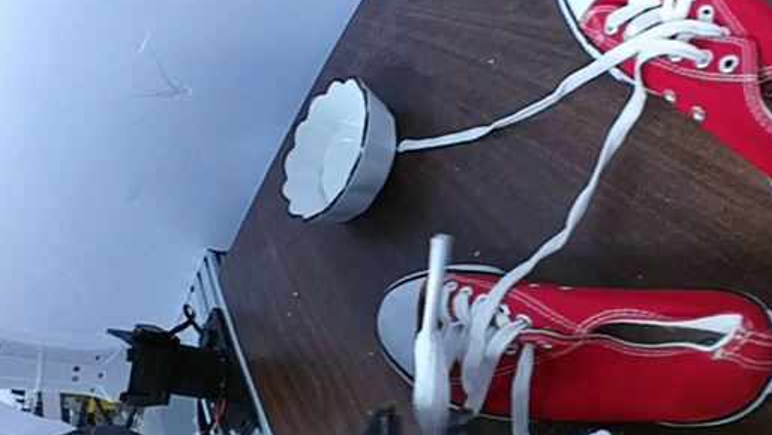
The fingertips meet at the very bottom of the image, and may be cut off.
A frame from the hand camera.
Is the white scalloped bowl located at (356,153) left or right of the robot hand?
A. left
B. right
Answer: A
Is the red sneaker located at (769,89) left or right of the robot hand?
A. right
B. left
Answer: A
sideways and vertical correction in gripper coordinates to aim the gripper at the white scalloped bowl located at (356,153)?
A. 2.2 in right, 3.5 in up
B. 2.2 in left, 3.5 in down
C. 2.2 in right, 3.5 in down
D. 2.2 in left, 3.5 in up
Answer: B
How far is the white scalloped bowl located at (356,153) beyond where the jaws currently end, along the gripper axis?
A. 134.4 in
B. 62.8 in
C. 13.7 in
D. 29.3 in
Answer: C
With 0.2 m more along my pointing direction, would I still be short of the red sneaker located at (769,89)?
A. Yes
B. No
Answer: B
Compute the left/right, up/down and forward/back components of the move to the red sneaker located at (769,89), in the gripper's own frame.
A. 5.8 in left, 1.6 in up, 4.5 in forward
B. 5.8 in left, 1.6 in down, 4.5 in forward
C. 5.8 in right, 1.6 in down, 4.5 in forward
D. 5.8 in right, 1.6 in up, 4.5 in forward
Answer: D
